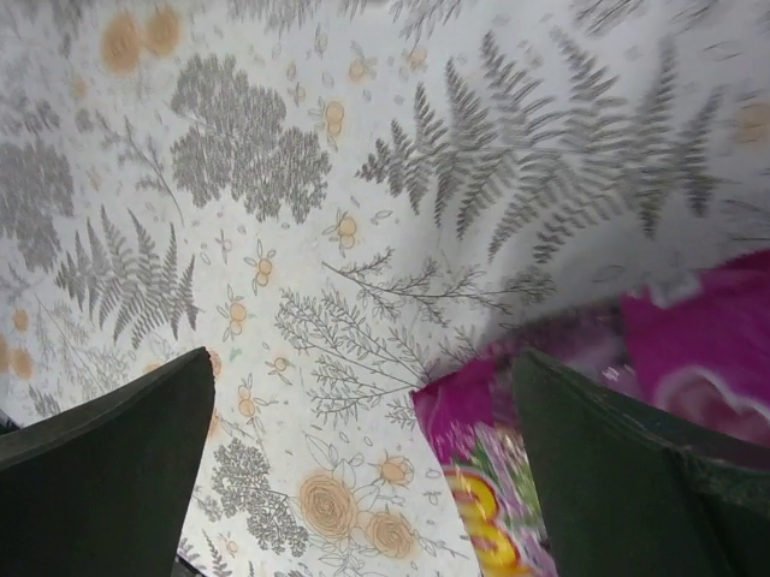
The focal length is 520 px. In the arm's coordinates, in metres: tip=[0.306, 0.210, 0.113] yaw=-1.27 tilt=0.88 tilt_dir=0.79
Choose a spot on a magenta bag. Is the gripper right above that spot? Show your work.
Magenta bag: pixel (765, 349)
Where the gripper would land: (482, 306)
Error right in the image ≈ 0.100 m
Error up in the image ≈ 0.005 m, after correcting for the viewing angle (in raw pixels, the point is below the landing spot)
Image right, in the arm's axes = (cos(yaw), sin(yaw)) = (cos(-1.27), sin(-1.27)) = (0.296, -0.955)
Image up, in the arm's axes = (-sin(yaw), cos(yaw)) = (0.955, 0.296)
Move = error right × image right + error up × image up = 0.100 × (0.296, -0.955) + 0.005 × (0.955, 0.296) = (0.034, -0.094) m
Goal = tip + move = (0.306, 0.210) + (0.034, -0.094) = (0.340, 0.116) m
Length of the move = √(0.034² + (-0.094)²) = 0.100 m
Lined up (within 0.02 m)? 0.100 ≥ 0.02, so no
